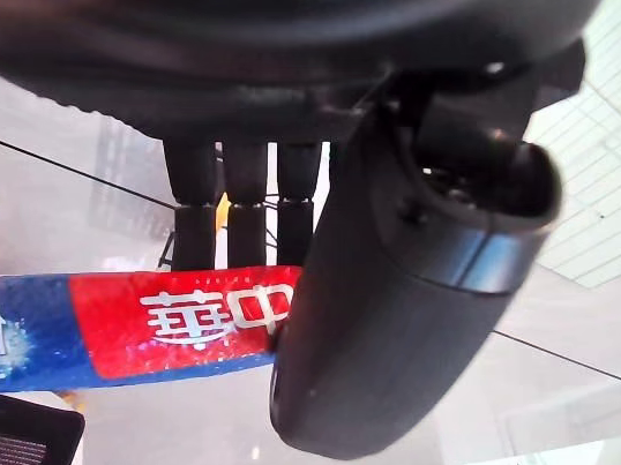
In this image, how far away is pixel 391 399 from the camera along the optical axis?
0.064 metres

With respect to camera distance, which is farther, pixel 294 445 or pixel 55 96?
pixel 294 445

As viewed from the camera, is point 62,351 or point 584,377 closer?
point 62,351

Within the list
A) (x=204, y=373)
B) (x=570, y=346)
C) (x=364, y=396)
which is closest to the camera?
(x=364, y=396)

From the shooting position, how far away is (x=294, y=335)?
0.234 ft

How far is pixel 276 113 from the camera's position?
6.0 centimetres

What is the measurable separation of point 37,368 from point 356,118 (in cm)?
8.6

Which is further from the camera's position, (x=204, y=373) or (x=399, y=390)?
(x=204, y=373)

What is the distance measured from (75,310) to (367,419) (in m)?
0.069

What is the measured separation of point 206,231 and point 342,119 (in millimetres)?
85

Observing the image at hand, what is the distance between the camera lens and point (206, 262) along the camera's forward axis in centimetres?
12.4

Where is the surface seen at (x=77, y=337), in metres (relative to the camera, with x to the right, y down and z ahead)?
(-0.053, 0.024, 0.076)

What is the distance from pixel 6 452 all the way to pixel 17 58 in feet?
1.895

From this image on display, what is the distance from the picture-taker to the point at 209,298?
0.093 meters

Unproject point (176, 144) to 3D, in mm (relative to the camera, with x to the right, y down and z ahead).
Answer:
(-47, -31, 118)

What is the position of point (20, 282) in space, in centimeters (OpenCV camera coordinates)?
(-6.9, 1.2, 7.8)

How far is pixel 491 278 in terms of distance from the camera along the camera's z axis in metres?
0.048

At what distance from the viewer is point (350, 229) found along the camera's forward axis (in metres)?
0.055

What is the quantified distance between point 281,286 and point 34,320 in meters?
0.063

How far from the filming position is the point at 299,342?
69mm

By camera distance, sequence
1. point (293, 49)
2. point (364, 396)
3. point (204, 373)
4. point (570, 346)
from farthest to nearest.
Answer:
point (570, 346), point (204, 373), point (364, 396), point (293, 49)

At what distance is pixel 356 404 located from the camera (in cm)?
6.6

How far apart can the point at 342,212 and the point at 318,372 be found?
31mm
